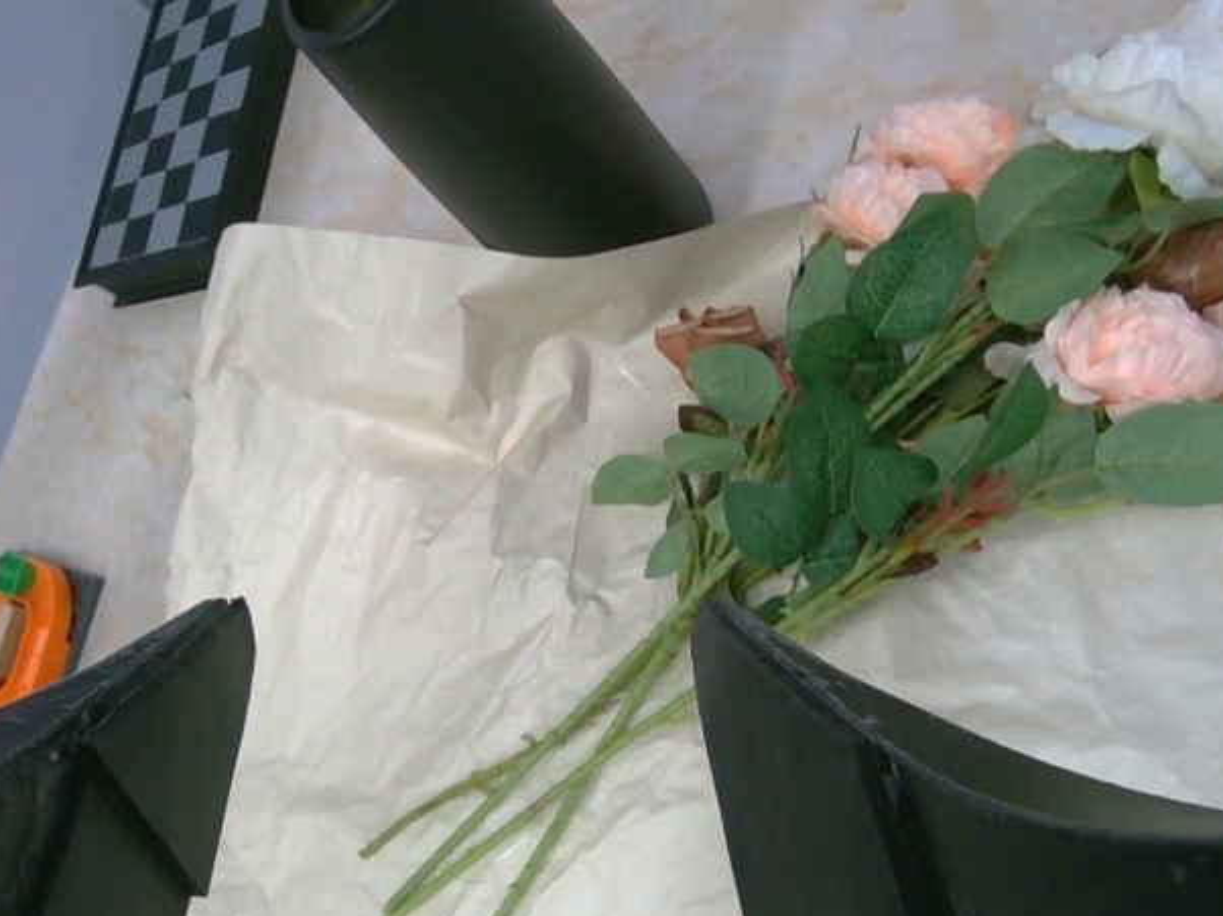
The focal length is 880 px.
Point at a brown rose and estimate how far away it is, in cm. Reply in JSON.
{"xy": [730, 325], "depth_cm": 37.6}
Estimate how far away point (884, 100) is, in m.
0.41
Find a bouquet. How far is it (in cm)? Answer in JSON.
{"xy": [1059, 350], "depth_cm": 28.0}
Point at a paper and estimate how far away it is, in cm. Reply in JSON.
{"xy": [431, 376], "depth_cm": 44.0}
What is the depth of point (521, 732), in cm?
41.5
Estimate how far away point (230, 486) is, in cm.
52.1
